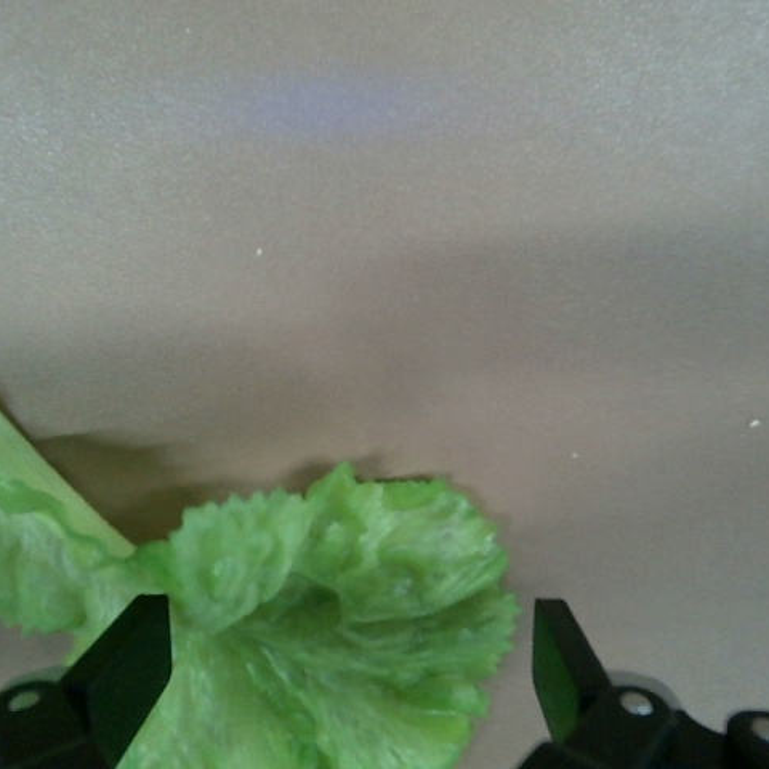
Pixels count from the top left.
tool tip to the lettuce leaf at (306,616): 15 millimeters
